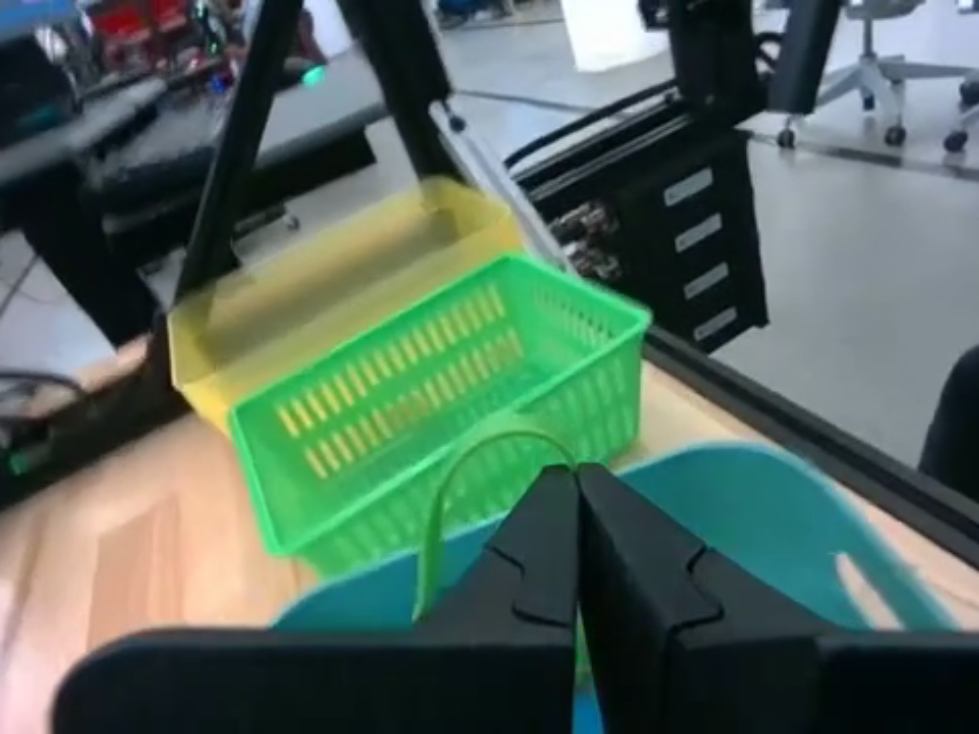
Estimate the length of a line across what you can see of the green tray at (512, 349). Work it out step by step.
Real size ≈ 15.1 cm
Edge pixels: (255, 510), (646, 311)
Size in pixels = √((646 - 255)² + (510 - 311)²) = 439 px
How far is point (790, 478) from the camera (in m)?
0.16
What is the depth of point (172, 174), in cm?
67.2
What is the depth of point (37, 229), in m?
0.69
